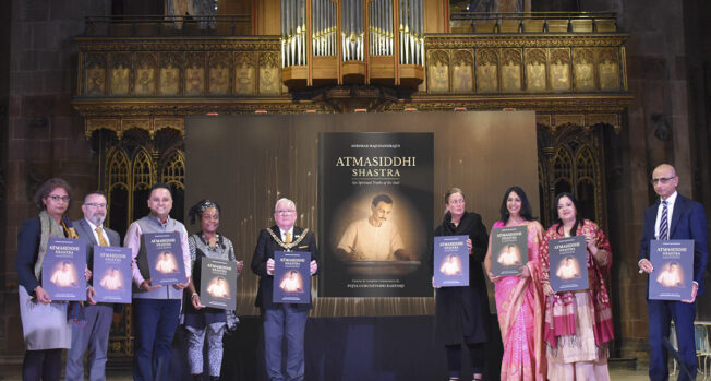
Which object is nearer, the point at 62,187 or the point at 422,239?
the point at 62,187

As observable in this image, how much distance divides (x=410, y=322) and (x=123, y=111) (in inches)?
212

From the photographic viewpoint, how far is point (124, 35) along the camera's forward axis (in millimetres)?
10992

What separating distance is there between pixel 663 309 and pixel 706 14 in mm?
8294

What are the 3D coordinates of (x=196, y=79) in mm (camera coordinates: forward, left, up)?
(10805, 2276, 1595)

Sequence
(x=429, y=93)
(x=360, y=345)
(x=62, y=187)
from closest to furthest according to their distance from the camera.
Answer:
1. (x=62, y=187)
2. (x=360, y=345)
3. (x=429, y=93)

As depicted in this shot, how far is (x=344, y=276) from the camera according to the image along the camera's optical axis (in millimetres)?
7773

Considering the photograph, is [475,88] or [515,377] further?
[475,88]

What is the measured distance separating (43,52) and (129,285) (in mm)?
6431

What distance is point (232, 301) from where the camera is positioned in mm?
6746

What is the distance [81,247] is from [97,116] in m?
5.17

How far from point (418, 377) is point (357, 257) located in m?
1.37

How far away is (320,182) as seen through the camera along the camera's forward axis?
7.95m

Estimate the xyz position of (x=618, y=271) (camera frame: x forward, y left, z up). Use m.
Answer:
(11.04, -3.86, -1.18)

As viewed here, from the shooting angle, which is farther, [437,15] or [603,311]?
[437,15]

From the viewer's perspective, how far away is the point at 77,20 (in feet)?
36.9

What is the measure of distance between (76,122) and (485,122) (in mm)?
6265

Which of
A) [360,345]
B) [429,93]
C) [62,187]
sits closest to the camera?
[62,187]

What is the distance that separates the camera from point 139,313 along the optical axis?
6328mm

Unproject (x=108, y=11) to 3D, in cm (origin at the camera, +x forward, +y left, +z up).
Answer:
(1141, 374, 271)

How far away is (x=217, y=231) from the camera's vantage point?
24.7ft

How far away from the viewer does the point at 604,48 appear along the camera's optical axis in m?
10.9

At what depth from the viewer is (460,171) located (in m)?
8.06
